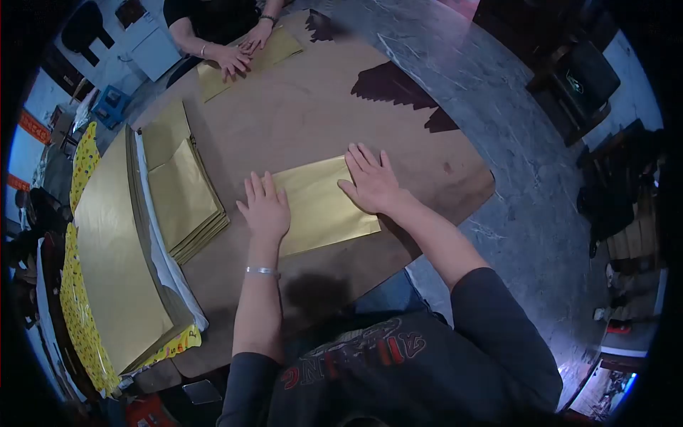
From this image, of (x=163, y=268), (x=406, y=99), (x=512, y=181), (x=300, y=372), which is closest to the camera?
(x=300, y=372)

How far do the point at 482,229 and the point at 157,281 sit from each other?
48.07 inches

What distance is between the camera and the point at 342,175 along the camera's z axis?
43.8cm

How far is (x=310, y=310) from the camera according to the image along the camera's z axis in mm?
392

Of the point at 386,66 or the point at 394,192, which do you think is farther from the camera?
the point at 386,66

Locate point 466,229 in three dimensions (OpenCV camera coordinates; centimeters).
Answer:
(60.0, 7.2, 92.3)

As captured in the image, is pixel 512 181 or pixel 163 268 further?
pixel 512 181

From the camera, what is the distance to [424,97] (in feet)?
1.572

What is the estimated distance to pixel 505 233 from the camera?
2.854ft

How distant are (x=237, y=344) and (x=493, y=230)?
3.641 ft

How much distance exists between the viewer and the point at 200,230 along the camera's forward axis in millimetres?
398

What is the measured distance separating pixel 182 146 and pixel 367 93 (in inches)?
19.80

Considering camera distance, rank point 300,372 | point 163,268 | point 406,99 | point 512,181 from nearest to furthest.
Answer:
point 300,372, point 163,268, point 406,99, point 512,181

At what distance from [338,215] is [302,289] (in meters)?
0.159

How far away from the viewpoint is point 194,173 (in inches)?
16.88

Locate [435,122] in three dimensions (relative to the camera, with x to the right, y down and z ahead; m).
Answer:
(0.230, -0.226, 0.467)

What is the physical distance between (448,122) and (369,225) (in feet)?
1.120

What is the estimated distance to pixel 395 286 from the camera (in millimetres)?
441

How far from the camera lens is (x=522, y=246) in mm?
830

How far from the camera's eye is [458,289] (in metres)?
0.280

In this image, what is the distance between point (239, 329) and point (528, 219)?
1.300 m

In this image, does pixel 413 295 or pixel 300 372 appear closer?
pixel 300 372

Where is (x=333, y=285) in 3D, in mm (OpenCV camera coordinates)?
(-14, 134, 398)
